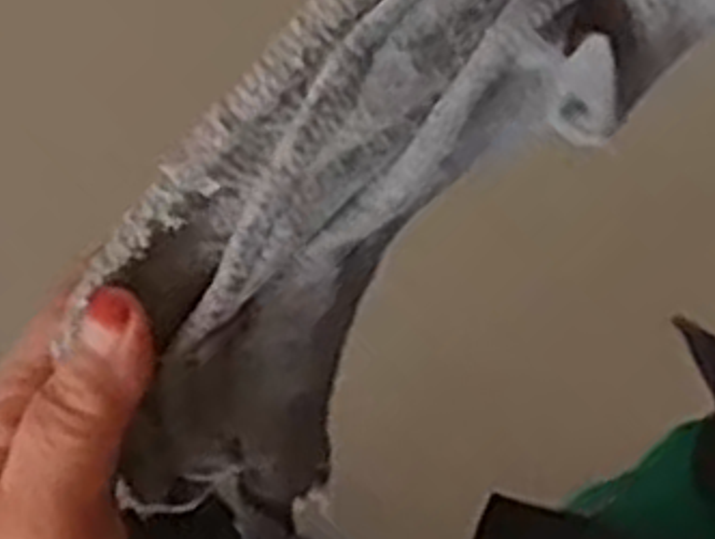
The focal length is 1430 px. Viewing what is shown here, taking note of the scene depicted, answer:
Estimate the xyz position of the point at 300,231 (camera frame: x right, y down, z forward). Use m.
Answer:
(-0.013, -0.009, 0.332)

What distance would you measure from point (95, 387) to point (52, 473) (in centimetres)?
2.1

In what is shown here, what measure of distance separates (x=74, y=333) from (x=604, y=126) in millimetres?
137

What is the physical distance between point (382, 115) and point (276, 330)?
0.061 meters

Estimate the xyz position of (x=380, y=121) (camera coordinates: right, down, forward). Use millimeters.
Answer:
(5, -34, 327)

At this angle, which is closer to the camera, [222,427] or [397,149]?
[397,149]

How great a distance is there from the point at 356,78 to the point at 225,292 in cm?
5.8

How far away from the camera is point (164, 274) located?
0.327 m

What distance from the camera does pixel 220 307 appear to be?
332mm

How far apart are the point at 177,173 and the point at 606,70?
10.6 centimetres

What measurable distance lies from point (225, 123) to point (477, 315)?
1090mm

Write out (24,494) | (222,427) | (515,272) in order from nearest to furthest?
(24,494), (222,427), (515,272)

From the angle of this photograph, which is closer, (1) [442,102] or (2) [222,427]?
(1) [442,102]

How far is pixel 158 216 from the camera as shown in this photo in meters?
0.323

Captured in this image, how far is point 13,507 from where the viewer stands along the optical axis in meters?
0.308

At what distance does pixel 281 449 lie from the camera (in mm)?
380

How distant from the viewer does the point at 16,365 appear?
33.1cm

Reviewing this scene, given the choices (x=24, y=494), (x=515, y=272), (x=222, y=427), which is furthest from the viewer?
(x=515, y=272)

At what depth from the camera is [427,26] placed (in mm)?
325

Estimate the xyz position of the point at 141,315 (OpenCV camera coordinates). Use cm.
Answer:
(-4.9, 1.0, 32.1)

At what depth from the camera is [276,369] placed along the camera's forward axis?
35.7 centimetres

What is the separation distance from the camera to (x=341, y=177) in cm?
33.3

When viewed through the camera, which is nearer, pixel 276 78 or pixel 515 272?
pixel 276 78
